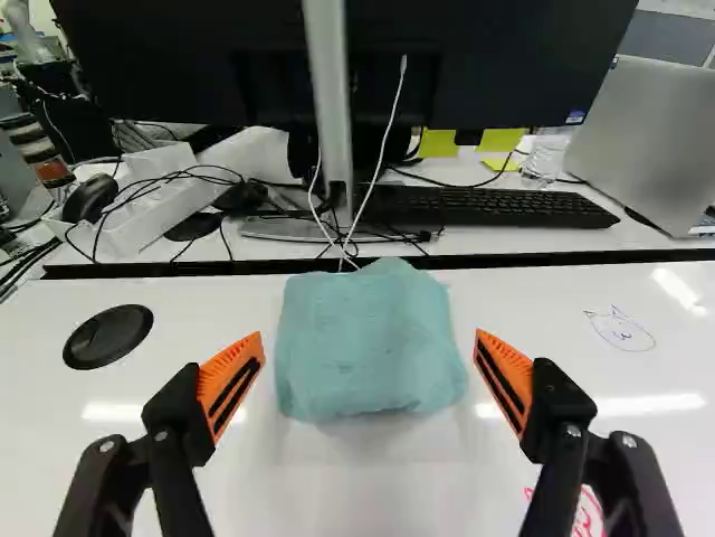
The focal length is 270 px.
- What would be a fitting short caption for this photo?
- Robot grippers beside a folded cloth
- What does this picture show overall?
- Two orange-and-black grippers reach over a glossy white table toward a teal cloth, with a cluttered computer desk behind it.
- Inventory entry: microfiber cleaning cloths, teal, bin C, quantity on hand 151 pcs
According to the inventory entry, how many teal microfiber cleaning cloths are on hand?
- The entry lists 151 pcs on hand.
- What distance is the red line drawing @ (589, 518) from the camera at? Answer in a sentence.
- It's 7.3 inches away.
